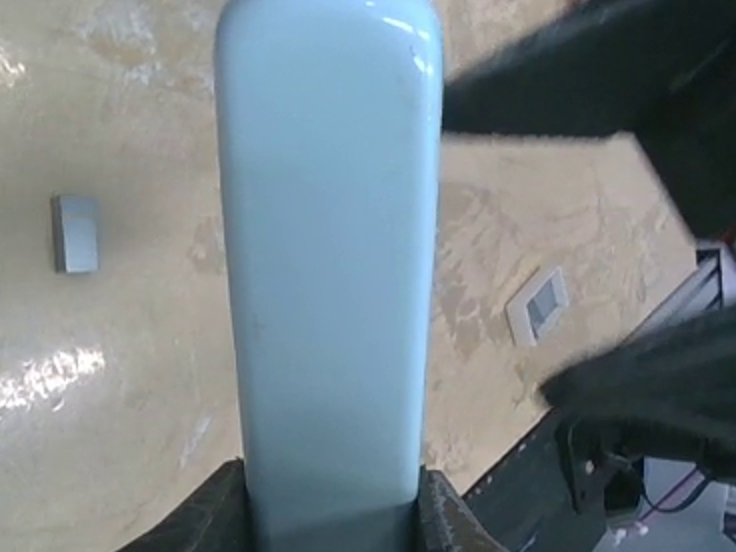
98 centimeters — is pixel (x=429, y=415) closer than that to the camera? Yep.
Is pixel (x=527, y=149) in excess of 30 centimeters from the lens? Yep.
Let me know the depth of pixel (x=439, y=55). Give it in cm. Approximately 9.5 centimeters.
